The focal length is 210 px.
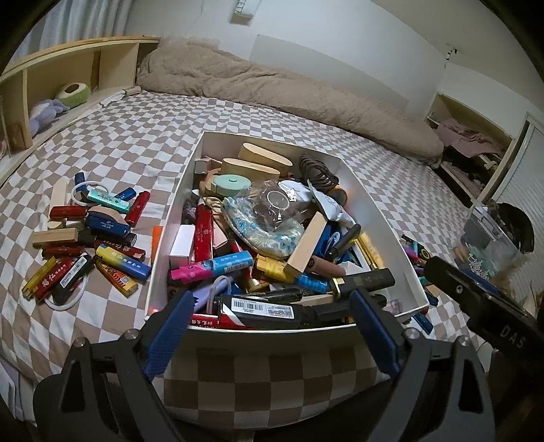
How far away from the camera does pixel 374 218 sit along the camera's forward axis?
27.7 centimetres

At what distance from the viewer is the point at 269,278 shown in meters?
0.201

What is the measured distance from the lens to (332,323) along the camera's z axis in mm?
175

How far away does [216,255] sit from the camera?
219 millimetres

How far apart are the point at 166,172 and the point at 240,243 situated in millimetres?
278

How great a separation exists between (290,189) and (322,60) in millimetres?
1236

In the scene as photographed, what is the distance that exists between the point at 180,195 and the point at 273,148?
0.204 meters

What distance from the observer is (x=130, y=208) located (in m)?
0.282

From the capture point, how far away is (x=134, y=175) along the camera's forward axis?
347 mm

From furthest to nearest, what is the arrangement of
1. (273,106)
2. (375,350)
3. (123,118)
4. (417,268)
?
(273,106) > (123,118) > (417,268) > (375,350)

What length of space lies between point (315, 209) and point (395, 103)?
4.969 ft

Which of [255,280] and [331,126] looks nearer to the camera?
[255,280]

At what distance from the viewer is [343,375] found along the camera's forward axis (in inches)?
8.31

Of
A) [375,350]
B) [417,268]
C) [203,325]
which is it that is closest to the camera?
[375,350]

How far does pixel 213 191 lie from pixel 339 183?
0.236 m

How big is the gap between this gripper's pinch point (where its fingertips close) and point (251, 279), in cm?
6.8

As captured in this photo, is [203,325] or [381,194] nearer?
[203,325]

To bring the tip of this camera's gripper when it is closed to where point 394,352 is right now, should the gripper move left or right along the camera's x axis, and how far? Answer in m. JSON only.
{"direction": "right", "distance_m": 0.047}

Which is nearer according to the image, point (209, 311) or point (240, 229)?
point (209, 311)

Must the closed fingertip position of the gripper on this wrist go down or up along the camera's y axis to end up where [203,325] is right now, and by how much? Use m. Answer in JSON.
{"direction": "down", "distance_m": 0.036}

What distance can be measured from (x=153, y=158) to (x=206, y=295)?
38.6 centimetres

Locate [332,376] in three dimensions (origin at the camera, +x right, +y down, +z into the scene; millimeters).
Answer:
(79, 178, 208)

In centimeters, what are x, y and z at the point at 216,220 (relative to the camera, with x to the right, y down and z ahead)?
(-6.3, -1.5, 24.2)

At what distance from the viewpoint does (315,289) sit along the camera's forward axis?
0.659ft

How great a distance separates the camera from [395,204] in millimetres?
568

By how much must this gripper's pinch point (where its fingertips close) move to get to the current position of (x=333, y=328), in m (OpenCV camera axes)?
(0.045, 0.032, 0.001)

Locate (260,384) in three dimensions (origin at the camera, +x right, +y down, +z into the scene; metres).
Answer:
(-0.010, 0.167, 0.187)
